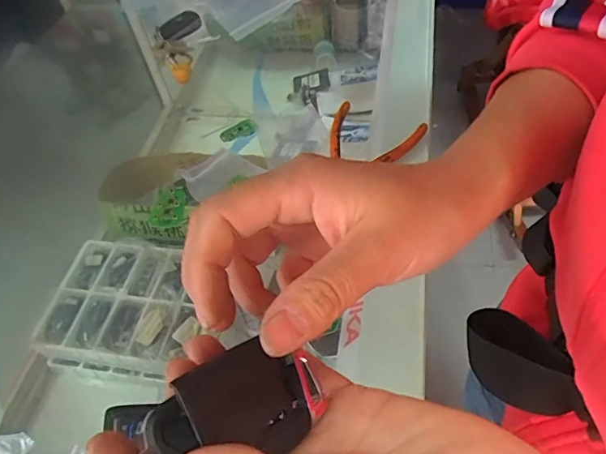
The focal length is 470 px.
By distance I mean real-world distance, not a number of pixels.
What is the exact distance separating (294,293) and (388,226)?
0.139ft

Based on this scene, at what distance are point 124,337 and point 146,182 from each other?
0.876 feet

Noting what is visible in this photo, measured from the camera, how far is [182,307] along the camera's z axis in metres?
0.635

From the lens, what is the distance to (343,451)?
0.162 metres

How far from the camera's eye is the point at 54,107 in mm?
1555

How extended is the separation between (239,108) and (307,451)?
2.893ft

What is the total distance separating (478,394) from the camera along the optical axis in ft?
1.586

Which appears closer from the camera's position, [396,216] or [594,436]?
[396,216]

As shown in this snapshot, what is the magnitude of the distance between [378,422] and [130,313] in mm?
537

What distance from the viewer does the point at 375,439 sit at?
164 millimetres

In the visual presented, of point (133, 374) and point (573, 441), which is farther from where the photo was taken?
point (133, 374)

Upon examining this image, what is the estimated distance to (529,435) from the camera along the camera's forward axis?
302mm

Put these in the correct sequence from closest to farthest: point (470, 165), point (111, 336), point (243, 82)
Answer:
point (470, 165) < point (111, 336) < point (243, 82)

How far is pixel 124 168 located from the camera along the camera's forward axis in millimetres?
764

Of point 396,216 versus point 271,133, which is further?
point 271,133

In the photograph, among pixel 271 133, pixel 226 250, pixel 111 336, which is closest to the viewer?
pixel 226 250

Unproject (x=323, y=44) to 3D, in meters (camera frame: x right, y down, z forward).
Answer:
(0.044, -0.392, 1.017)

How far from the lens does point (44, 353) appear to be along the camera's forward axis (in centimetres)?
64.2

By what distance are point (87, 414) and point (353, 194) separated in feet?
1.986

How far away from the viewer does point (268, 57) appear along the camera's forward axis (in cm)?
103.3

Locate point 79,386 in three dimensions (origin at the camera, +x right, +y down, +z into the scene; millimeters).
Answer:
(-295, 211, 645)

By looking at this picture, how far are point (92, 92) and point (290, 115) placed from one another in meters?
0.833

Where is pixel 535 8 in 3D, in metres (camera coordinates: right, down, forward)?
(0.572, -0.538, 1.133)
